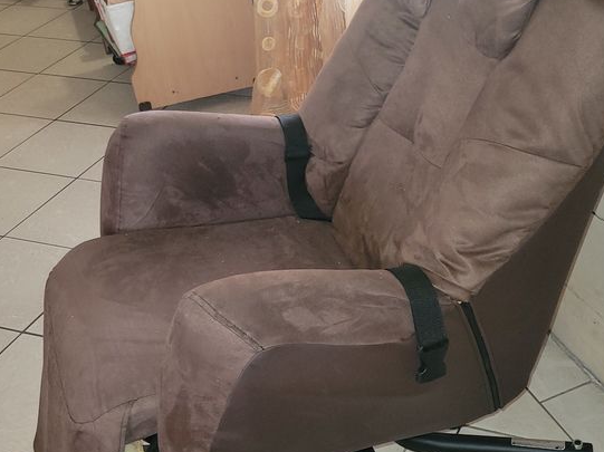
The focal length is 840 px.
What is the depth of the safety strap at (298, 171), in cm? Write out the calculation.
Edge pixels: (285, 115), (312, 221)
Real size: about 20.1 cm
Size in pixels = sqrt((312 - 285)^2 + (221 - 115)^2) = 109 px
Distance = focal length * real size / size in pixels = 840 * 20.1 / 109 = 154.9 cm
